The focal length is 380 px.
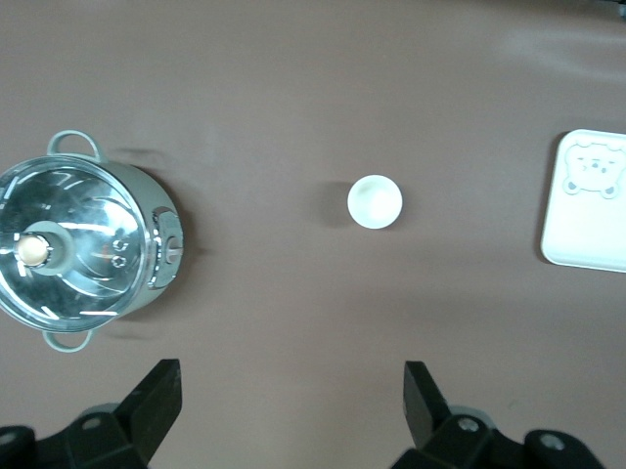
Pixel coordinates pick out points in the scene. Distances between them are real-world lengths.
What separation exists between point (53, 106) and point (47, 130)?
4.0cm

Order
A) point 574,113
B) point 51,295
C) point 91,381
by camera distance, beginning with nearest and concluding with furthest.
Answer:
point 51,295
point 574,113
point 91,381

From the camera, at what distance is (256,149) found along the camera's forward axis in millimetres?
626

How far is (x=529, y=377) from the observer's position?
0.649m

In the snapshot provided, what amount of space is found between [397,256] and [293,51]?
14.84 inches

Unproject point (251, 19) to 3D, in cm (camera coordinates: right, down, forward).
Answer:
(-10.4, -35.6, 60.9)

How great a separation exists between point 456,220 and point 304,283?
0.901 feet

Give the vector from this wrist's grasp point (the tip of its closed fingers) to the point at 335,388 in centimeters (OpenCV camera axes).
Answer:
(4.5, 19.8, 49.4)

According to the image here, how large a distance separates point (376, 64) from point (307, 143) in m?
0.167

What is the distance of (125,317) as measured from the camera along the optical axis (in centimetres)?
65.6

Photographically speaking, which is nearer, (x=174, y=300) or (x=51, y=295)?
(x=51, y=295)

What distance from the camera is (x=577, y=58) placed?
0.603 m

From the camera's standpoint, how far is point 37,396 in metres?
0.671

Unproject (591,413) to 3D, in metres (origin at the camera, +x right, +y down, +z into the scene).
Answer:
(0.476, 0.303, 0.651)

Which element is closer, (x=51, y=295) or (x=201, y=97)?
(x=51, y=295)

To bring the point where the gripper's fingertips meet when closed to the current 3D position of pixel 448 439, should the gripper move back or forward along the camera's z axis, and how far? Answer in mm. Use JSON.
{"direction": "back", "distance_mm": 64}

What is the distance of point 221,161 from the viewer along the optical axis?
0.630m

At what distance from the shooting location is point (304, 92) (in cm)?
61.7

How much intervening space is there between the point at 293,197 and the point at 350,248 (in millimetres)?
127

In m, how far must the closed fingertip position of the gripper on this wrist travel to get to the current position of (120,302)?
0.445

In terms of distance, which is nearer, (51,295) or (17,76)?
(51,295)

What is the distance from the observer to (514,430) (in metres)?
0.657

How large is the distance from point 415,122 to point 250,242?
0.336 meters

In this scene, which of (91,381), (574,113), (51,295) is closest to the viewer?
(51,295)

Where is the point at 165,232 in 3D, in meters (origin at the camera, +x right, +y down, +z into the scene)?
(-0.217, -0.010, 0.546)

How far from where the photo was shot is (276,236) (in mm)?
638

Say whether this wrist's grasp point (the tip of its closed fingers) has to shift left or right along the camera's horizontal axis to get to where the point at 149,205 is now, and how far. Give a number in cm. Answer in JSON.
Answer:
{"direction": "left", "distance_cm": 22.5}
